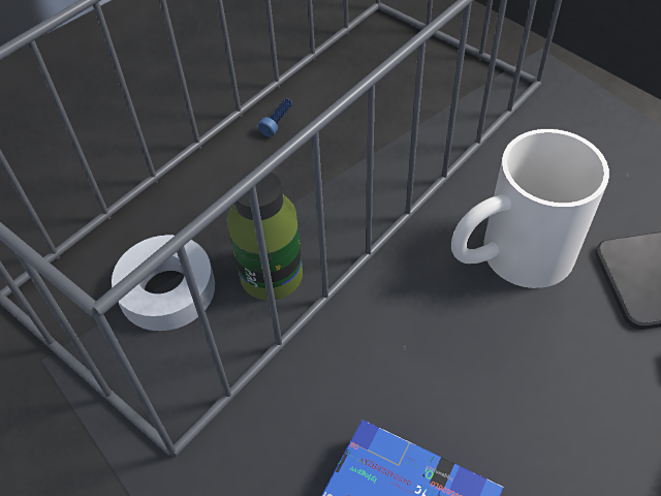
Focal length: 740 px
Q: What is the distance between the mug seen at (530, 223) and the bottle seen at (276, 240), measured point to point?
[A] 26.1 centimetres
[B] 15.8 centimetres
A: [B]
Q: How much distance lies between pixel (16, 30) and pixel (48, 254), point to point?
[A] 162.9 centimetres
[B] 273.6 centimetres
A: [A]
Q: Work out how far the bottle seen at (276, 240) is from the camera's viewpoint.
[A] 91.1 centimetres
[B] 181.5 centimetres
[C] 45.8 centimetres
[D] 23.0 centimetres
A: [C]
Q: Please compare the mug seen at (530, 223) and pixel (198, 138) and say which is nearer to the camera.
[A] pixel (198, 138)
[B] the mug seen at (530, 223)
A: [B]
